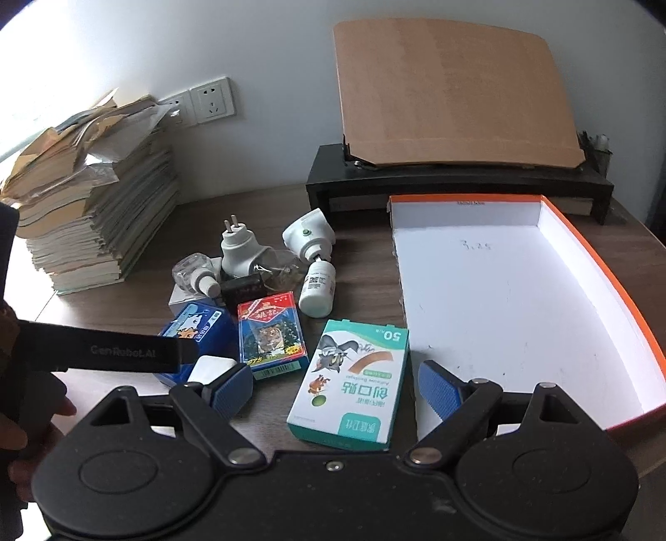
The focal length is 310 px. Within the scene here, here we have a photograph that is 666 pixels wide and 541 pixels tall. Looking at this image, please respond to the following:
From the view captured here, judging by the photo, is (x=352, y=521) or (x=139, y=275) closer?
(x=352, y=521)

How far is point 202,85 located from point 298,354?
54.2cm

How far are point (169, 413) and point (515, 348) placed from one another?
27.0 centimetres

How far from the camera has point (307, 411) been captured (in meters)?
0.20

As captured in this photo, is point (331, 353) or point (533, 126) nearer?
point (331, 353)

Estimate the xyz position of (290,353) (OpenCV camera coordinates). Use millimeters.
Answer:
(-38, 52, 257)

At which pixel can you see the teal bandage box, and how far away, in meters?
[354, 383], 0.214 meters

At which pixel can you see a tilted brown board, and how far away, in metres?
(450,92), 0.366 metres

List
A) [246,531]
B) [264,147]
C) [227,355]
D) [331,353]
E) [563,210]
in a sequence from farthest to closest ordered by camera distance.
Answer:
[264,147] > [563,210] > [227,355] > [331,353] > [246,531]

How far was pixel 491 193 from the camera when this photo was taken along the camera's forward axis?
37.9cm

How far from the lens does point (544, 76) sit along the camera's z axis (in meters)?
0.34

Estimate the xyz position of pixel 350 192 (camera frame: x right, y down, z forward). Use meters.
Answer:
(0.020, -0.135, 0.411)

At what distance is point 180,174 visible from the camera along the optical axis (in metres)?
0.59

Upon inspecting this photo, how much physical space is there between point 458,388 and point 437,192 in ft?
1.14

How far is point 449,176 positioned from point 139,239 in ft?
1.66

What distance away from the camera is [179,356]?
15.2 centimetres

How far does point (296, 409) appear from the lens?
20.2 centimetres

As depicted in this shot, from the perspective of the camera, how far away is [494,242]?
361 millimetres

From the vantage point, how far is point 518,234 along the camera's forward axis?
1.211ft

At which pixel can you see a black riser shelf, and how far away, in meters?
(454, 185), 0.378 meters

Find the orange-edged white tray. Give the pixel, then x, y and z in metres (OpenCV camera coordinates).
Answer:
(520, 300), at (0.194, 0.009, 0.285)
